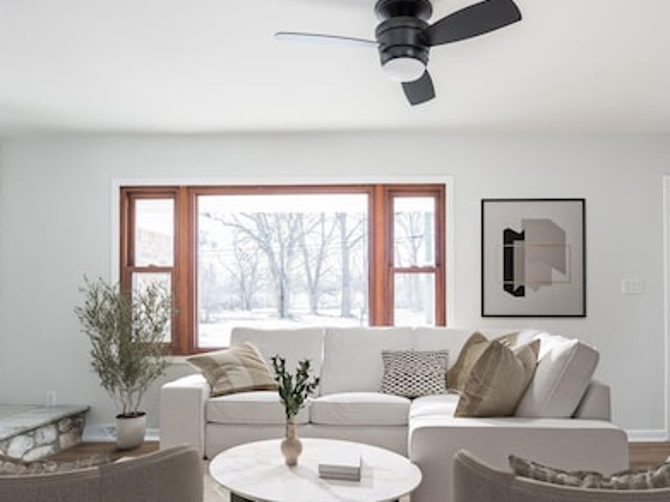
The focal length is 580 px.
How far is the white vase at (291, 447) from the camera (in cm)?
239.7
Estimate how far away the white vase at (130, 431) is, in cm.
432.4
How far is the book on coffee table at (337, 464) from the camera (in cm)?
220.5
